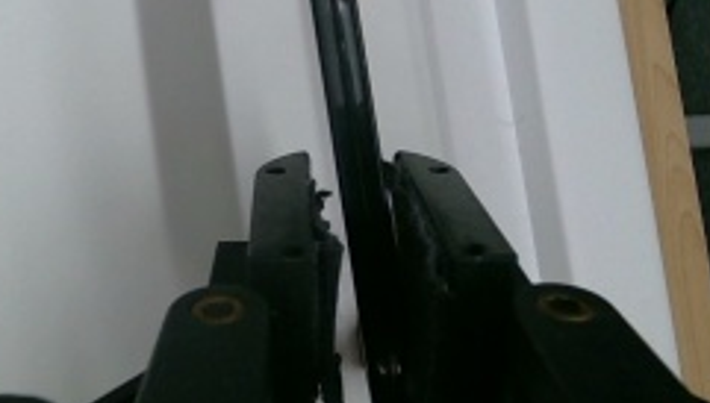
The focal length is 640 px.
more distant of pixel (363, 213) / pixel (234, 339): pixel (363, 213)
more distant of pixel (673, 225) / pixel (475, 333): pixel (673, 225)
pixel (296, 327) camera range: 78 millimetres
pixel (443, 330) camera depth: 80 millimetres
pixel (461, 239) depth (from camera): 82 millimetres
